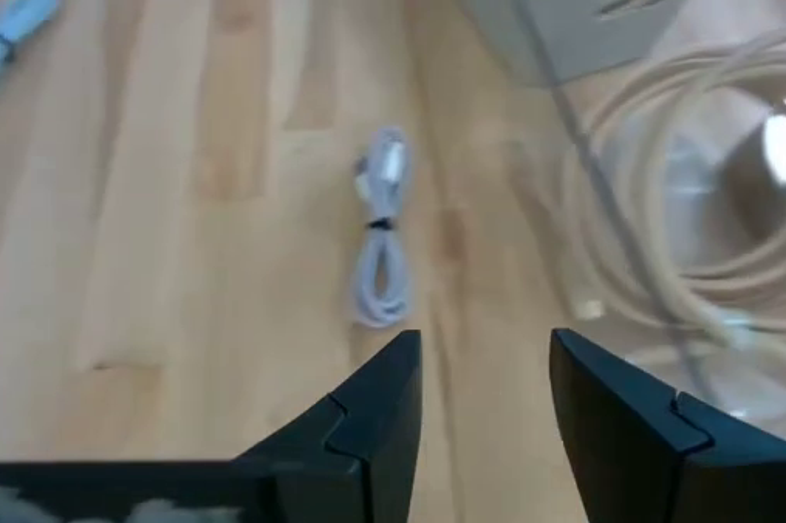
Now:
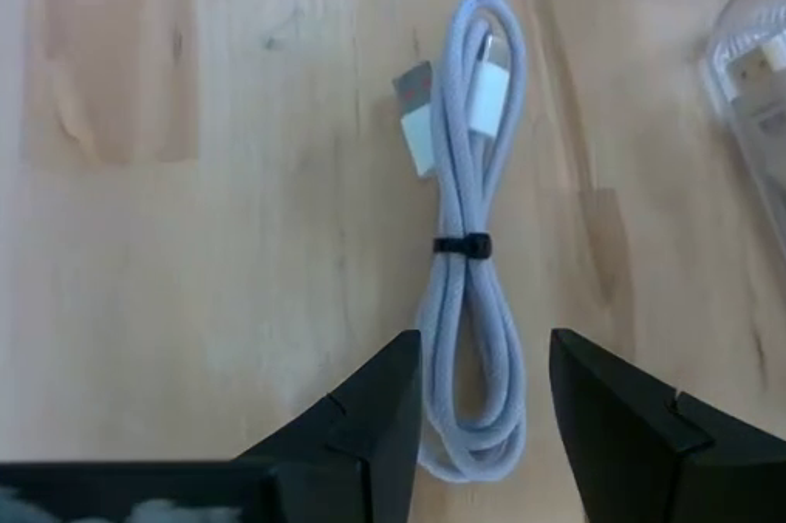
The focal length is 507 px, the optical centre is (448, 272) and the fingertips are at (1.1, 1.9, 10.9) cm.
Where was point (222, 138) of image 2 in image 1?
[274, 187]
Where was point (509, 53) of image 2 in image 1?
[404, 149]
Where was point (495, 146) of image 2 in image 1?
[396, 186]
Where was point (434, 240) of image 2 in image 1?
[365, 225]
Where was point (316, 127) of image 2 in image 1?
[316, 183]
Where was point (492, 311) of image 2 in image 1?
[393, 256]
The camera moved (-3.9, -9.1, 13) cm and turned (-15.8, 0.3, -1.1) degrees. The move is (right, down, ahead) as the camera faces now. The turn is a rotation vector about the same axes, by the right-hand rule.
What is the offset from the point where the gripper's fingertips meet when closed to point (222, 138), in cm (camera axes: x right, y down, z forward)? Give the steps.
Match in image 1: (274, 187)
Lens distortion: small
Without the rotation = (274, 187) rotated by (15.8, -0.3, 1.1) degrees = (258, 28)
Disparity in y = 28 − 138 = -110 px
Pixels from centre = 28 − 272 = -244 px
Depth = (focal length × move down − pixels from centre × move ahead) / disparity = (507 × (-9.1) − (-244) × 13) / (-110) = (-4613.7 − (-3172)) / (-110) = -1441.7 / (-110) = 13.1 cm
Right of the camera = (x − centre x) × depth / focal length = (222 − 448) × 13.1 / 507 = -5.8 cm
Down from the camera = (y − centre y) × depth / focal length = (138 − 272) × 13.1 / 507 = -3.5 cm
From the fingertips = (right, down, depth) − fingertips = (-5.8, -3.5, 13.1) − (1.1, 1.9, 10.9) = (-6.9, -5.4, 2.2) cm
Would closing now pinch that exact spot? no
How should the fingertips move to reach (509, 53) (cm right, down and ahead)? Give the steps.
Match in image 1: (404, 149)
Lens distortion: small
Without the rotation = (404, 149) rotated by (15.8, -0.3, 1.1) degrees = (400, -15)
Disparity in x = 400 − 509 = -109 px
Pixels from centre = 400 − 448 = -48 px
Depth = (focal length × move right − pixels from centre × move ahead) / disparity = (507 × (-3.9) − (-48) × 13) / (-109) = (-1977.3 − (-624)) / (-109) = -1353.3 / (-109) = 12.4 cm
Right of the camera = (x − centre x) × depth / focal length = (509 − 448) × 12.4 / 507 = 1.5 cm
Down from the camera = (y − centre y) × depth / focal length = (53 − 272) × 12.4 / 507 = -5.4 cm
From the fingertips = (right, down, depth) − fingertips = (1.5, -5.4, 12.4) − (1.1, 1.9, 10.9) = (0.4, -7.3, 1.5) cm
Would closing now pinch that exact spot? no
